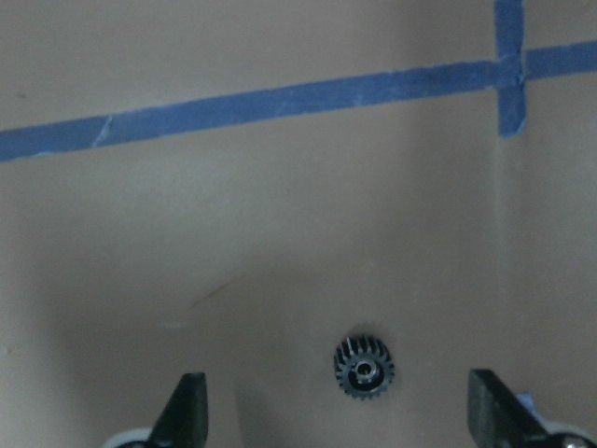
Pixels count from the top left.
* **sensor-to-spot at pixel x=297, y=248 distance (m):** 0.158
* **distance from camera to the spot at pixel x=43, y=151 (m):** 0.148
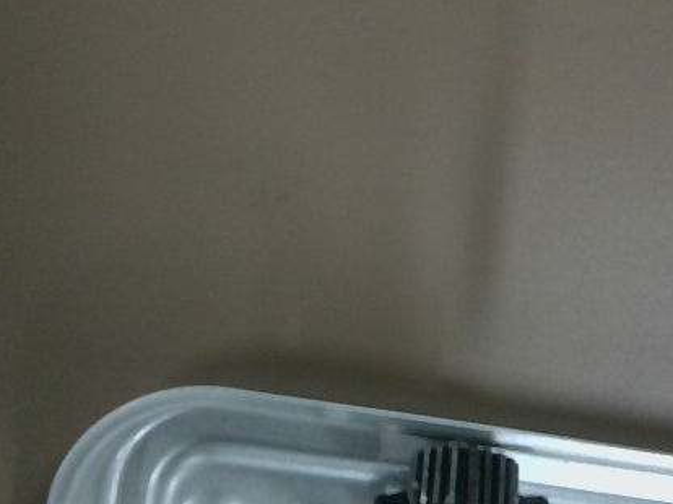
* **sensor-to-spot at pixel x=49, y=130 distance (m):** 0.147
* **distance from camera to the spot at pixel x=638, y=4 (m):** 0.149
